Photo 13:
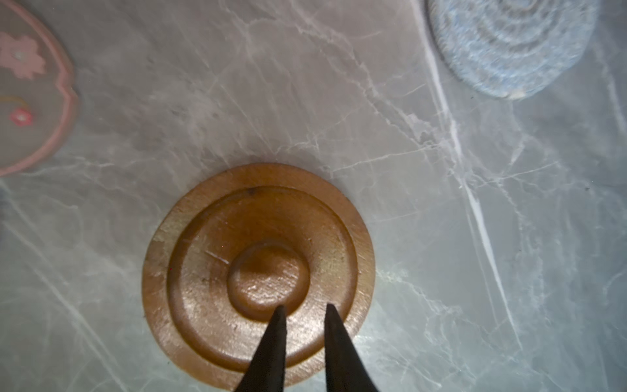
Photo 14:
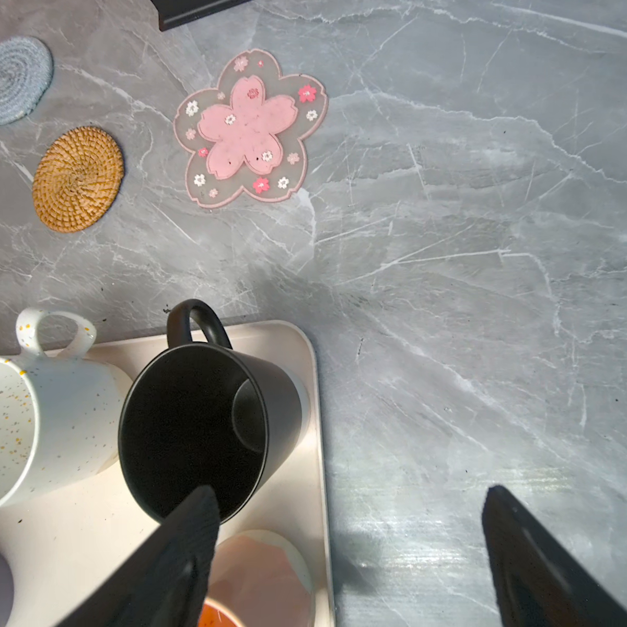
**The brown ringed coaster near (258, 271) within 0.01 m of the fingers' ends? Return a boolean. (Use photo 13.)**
False

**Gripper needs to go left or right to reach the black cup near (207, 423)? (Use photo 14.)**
The black cup near (207, 423) lies to the gripper's left.

